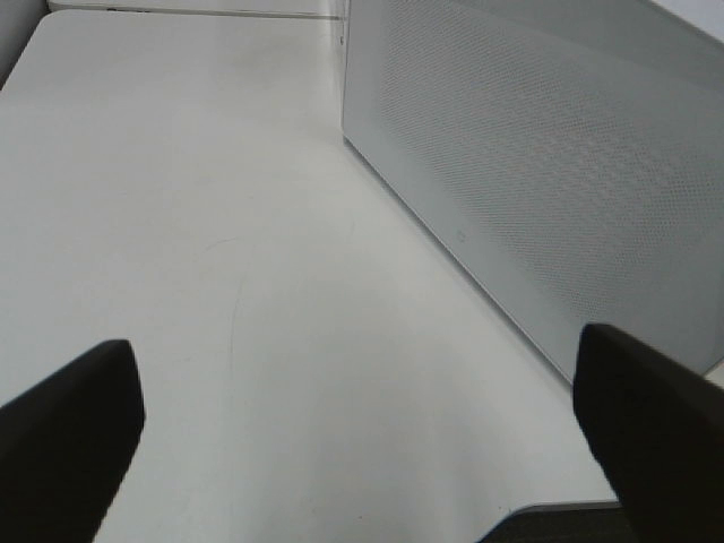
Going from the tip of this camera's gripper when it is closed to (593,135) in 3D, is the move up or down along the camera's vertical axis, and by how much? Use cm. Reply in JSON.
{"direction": "up", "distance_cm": 9.0}

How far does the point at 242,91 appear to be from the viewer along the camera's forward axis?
59.6 centimetres

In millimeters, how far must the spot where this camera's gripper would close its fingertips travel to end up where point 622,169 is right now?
224

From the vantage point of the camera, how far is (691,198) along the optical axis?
0.848 feet

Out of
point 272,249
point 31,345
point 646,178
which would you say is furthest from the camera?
point 272,249

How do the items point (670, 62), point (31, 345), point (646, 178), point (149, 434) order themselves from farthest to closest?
point (31, 345) → point (149, 434) → point (646, 178) → point (670, 62)

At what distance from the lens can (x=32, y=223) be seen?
0.460 metres

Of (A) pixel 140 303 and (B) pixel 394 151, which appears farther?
(B) pixel 394 151

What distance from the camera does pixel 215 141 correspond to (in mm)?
540

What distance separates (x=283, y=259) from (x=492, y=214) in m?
0.170

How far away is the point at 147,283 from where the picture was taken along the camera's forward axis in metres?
0.427

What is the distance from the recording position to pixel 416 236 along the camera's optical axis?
0.476m

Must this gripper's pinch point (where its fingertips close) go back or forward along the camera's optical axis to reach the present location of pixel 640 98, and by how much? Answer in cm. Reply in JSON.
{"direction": "forward", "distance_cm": 14.3}

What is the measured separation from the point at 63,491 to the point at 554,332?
13.45 inches

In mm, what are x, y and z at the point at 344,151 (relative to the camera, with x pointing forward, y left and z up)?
(544, 15, 93)

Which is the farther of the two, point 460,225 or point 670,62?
point 460,225

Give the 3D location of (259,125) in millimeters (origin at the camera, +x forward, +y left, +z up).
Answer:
(561, 101, 122)

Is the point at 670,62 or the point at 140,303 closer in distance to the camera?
the point at 670,62

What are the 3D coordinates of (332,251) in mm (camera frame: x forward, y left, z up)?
(460, 23, -4)

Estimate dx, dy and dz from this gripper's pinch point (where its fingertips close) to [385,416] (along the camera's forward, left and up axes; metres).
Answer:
(0.249, -0.017, -0.081)

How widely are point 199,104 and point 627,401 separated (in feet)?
1.800

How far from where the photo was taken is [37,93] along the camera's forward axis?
22.49 inches

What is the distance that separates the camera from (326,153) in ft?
1.769

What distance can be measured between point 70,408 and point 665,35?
0.261 metres

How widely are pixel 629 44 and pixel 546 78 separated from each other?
0.175ft

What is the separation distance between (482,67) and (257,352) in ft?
0.796

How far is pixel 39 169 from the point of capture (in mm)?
500
